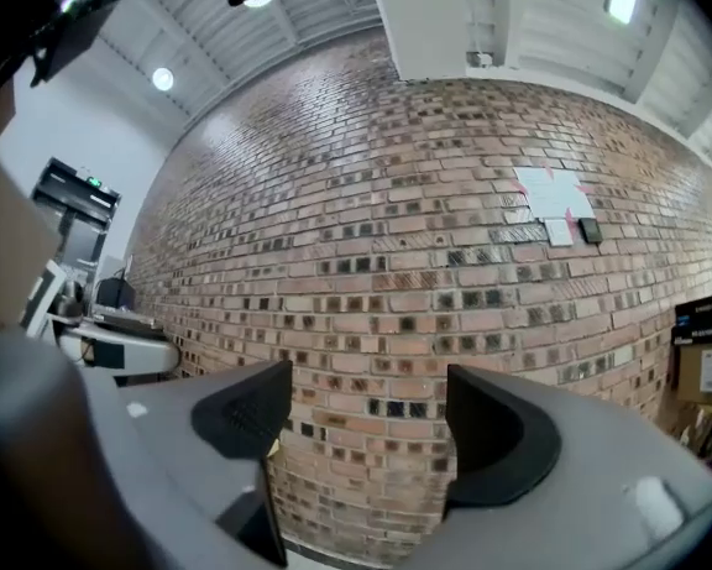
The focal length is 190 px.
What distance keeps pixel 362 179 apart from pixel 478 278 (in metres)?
0.54

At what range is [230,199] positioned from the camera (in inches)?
37.43

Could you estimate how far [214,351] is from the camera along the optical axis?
0.74 meters

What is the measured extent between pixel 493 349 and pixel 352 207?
634mm

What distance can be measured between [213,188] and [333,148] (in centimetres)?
100.8

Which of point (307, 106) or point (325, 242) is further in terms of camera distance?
point (307, 106)

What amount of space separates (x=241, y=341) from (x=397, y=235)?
2.375 feet

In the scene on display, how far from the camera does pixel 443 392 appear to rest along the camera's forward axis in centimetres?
43.5

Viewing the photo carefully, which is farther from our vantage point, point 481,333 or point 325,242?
point 325,242

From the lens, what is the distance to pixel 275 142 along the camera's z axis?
94.2 cm

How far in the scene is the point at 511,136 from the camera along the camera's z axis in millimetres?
483

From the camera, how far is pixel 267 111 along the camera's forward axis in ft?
3.81

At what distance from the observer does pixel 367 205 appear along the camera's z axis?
62.2cm

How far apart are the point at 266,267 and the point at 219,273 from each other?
34.1 cm

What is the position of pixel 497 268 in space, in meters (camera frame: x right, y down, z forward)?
(0.399, -0.041, 0.447)

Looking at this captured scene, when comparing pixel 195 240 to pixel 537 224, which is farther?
pixel 195 240

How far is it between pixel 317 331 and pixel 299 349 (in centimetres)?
8.8

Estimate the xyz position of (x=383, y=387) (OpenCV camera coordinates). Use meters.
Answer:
(0.075, 0.289, 0.488)

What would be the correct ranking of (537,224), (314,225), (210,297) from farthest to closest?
1. (210,297)
2. (314,225)
3. (537,224)

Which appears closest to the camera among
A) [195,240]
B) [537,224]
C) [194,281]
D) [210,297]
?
[537,224]

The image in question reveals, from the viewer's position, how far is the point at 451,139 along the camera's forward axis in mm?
567

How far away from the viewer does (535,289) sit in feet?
1.30

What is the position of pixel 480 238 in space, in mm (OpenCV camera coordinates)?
(368, -137, 479)
